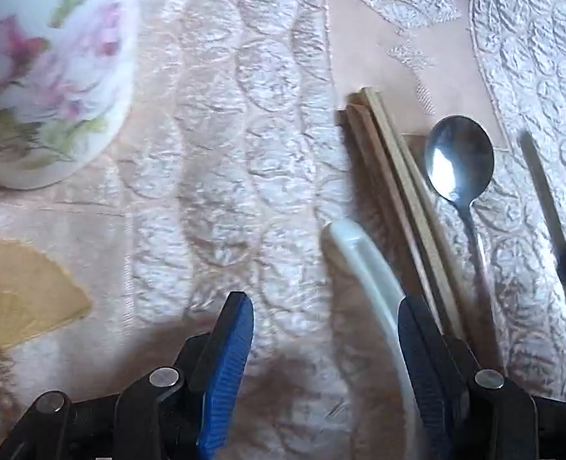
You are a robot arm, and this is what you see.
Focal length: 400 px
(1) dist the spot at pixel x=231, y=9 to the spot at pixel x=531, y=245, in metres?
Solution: Straight line: 0.194 m.
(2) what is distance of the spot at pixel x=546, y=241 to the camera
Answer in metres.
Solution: About 0.173 m.
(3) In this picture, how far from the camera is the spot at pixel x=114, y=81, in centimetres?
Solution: It's 12.3 cm away.
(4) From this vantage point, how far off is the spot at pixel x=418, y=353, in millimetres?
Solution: Roughly 94 mm from the viewpoint.
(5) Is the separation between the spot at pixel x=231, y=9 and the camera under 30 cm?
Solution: yep
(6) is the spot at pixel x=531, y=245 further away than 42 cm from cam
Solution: nope
